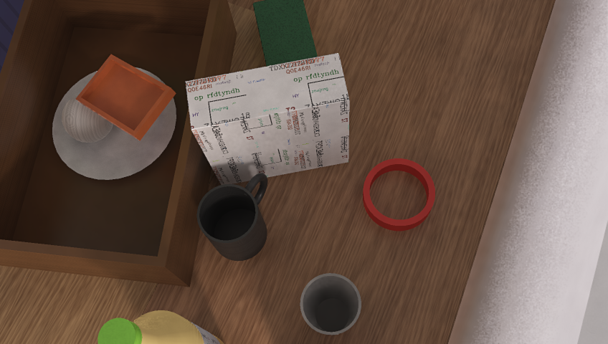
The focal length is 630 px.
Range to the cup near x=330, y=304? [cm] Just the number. 78
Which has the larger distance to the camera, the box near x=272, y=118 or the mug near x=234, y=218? mug
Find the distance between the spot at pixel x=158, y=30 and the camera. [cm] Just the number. 94
